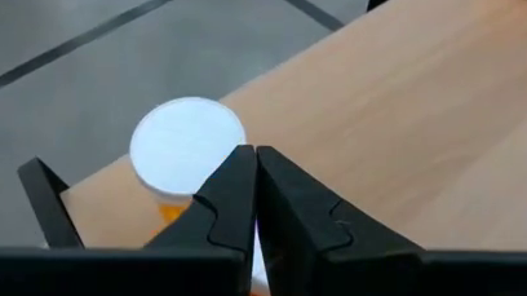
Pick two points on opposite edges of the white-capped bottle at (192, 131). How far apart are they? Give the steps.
Physical size ≈ 4.4 cm
Edges: (144, 186), (219, 102)
Size in the image = √((219 - 144)² + (186 - 102)²) = 113 px
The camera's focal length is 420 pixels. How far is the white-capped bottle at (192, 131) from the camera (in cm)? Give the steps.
Depth = focal length · physical size / size in the image = 420 · 4.4 / 113 = 16.4 cm
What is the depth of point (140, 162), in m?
0.155
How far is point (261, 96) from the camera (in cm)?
26.0
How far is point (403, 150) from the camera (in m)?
0.228
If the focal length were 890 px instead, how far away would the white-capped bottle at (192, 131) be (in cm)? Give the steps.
Depth = focal length · physical size / size in the image = 890 · 4.4 / 113 = 34.7 cm
